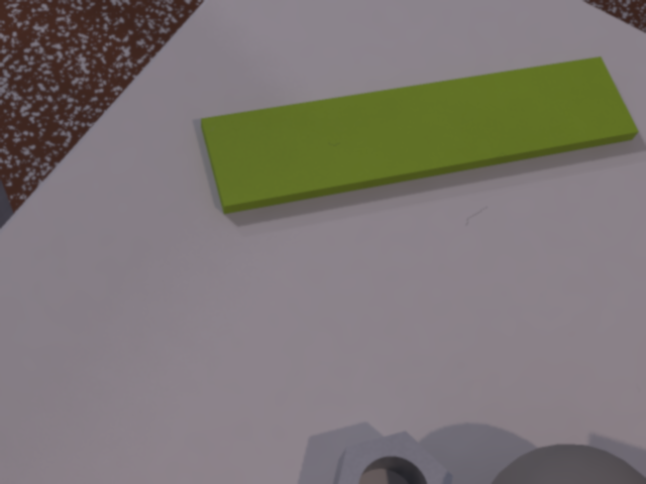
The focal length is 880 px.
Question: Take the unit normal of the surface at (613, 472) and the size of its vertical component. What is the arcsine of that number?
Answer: 54°.

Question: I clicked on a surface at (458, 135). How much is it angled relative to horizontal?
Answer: 0°.

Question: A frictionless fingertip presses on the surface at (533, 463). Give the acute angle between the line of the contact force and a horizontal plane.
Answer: 28°.

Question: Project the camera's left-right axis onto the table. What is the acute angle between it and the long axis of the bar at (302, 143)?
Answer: 16°.

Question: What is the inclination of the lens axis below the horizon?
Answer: 62°.

